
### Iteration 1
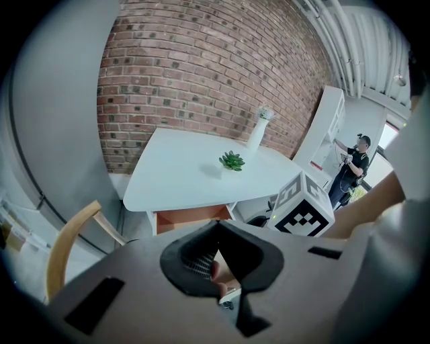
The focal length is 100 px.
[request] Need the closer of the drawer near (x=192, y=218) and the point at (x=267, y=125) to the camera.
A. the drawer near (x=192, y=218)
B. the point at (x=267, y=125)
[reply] A
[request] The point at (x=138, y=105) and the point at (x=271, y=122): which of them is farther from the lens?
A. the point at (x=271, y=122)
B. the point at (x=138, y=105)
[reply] A
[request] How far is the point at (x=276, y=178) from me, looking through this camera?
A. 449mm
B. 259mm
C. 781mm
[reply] A
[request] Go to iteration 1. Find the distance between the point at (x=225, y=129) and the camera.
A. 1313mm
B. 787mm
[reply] B

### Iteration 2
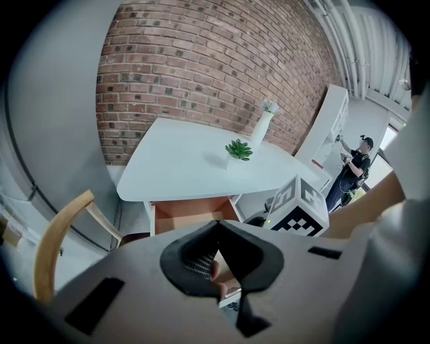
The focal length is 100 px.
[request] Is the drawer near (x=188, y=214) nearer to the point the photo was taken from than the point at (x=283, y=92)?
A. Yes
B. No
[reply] A
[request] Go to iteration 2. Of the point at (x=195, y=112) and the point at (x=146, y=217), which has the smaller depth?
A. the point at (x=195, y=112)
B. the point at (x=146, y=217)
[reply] A

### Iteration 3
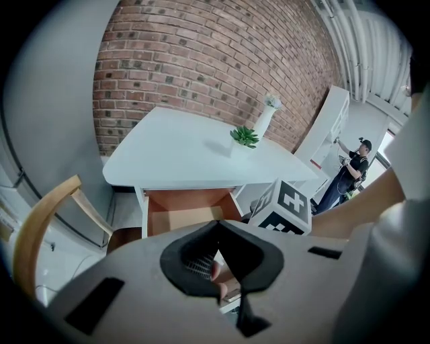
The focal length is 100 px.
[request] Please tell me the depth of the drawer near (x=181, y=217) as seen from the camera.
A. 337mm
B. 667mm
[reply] A
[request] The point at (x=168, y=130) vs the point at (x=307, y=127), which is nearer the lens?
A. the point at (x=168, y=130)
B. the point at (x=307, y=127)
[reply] A

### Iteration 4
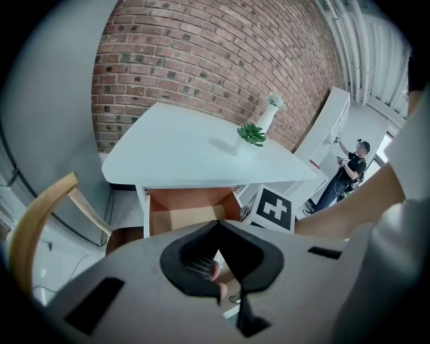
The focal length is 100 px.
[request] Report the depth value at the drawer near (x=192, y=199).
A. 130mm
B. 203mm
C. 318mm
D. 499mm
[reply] C
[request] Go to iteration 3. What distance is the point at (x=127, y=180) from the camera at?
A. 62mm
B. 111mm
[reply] B
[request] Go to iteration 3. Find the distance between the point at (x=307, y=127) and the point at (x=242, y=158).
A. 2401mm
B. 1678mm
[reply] B
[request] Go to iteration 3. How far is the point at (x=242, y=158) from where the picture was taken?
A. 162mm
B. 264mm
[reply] B
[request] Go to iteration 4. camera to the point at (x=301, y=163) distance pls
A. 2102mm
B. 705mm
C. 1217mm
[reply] B
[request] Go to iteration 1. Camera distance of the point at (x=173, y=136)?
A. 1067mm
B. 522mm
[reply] B
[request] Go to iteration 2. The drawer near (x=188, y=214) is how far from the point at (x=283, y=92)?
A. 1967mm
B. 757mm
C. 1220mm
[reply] C
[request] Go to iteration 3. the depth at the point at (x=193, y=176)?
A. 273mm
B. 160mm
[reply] B
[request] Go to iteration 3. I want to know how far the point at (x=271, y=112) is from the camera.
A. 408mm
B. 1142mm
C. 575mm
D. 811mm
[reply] C
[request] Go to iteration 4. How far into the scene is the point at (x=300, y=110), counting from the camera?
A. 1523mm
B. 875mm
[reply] B
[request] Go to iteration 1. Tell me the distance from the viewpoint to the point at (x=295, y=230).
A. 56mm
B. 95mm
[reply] B
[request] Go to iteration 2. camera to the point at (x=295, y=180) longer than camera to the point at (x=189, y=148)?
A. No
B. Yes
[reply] A
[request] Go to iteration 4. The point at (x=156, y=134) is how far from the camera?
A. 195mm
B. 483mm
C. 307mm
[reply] A
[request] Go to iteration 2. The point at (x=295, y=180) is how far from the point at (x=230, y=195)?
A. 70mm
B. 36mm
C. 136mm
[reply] C
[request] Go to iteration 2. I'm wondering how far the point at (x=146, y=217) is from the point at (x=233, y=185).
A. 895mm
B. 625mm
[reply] A
